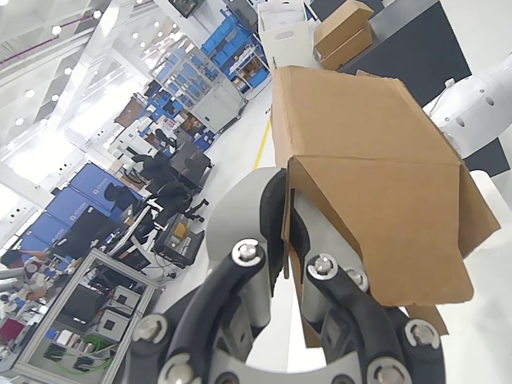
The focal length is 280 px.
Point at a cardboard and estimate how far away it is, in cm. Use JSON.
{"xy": [351, 16], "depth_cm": 100.9}
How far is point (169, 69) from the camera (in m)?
5.768
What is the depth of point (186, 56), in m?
5.728
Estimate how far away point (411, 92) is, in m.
1.098
